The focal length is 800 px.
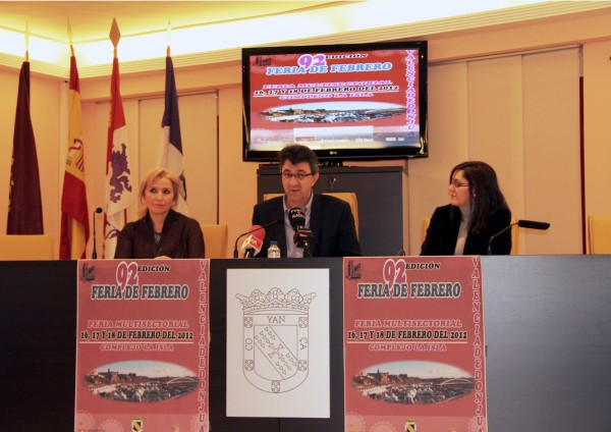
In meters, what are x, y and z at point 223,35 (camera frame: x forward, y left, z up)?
(6.49, 0.67, 1.47)

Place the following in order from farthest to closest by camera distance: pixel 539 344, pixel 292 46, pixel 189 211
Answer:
pixel 189 211
pixel 292 46
pixel 539 344

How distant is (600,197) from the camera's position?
5305 mm

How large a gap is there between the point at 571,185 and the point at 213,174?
9.69ft

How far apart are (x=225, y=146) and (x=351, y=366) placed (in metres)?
4.63

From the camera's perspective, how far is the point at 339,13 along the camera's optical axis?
6.01m

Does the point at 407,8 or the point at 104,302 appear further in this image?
the point at 407,8

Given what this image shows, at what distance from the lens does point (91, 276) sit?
2.49m

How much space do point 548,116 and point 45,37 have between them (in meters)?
4.21

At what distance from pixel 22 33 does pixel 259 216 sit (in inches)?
154

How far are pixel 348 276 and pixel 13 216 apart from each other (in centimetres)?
430

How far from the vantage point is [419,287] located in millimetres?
2320

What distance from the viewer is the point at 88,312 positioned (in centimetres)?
248

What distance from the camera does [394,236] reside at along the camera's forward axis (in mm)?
5375

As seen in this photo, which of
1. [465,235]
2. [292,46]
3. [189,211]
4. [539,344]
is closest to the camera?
[539,344]

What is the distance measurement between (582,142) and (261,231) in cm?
323

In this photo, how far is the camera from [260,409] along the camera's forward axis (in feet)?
7.75

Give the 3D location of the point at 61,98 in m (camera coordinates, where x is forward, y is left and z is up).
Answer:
(7.27, 2.22, 1.07)

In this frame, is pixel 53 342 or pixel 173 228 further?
pixel 173 228

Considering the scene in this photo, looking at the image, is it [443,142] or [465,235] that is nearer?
[465,235]

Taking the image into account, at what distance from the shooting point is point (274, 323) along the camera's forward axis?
237 centimetres

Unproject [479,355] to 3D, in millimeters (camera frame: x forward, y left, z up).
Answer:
(2271, -494, -396)

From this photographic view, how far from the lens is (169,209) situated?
3.74m
